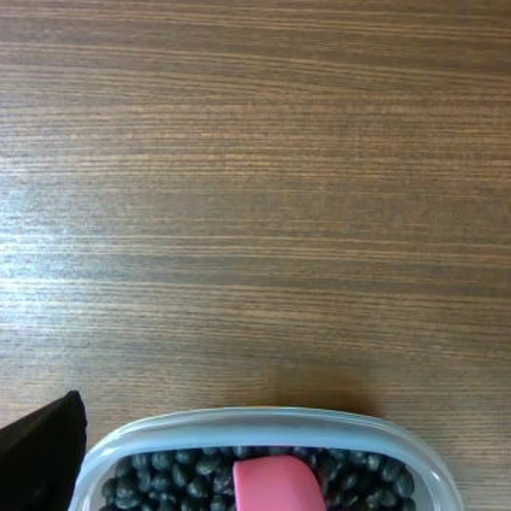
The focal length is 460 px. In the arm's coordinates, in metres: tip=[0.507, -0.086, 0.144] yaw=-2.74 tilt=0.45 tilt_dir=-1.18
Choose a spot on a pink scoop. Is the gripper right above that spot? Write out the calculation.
Pink scoop: pixel (277, 487)
Going straight down, the gripper lands at: (307, 326)
Offset right in the picture ≈ -0.013 m
Offset up in the picture ≈ -0.058 m
Picture right, in the arm's axes = (cos(yaw), sin(yaw)) = (cos(-2.74), sin(-2.74)) = (-0.920, -0.391)
Picture up, in the arm's axes = (-sin(yaw), cos(yaw)) = (0.391, -0.920)
Move = offset right * picture right + offset up * picture up = -0.013 * (-0.920, -0.391) + (-0.058) * (0.391, -0.920) = (-0.011, 0.058) m
New position = tip + move = (0.507, -0.086) + (-0.011, 0.058) = (0.496, -0.028) m
Distance to move = sqrt((-0.011)^2 + 0.058^2) = 0.059 m
Lined up (within 0.02 m)? 0.059 >= 0.02, so no
